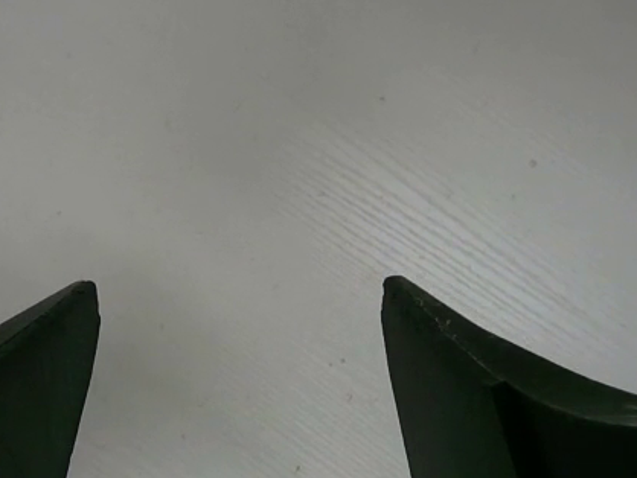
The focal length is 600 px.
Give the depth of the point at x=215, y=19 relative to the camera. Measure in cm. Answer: 31.8 centimeters
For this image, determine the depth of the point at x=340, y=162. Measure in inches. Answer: 12.5 inches
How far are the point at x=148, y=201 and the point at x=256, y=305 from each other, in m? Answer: 0.078 meters
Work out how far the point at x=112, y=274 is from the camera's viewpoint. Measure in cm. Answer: 30.6 centimeters
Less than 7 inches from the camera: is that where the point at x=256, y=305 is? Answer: no
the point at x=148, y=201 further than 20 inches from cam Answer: no
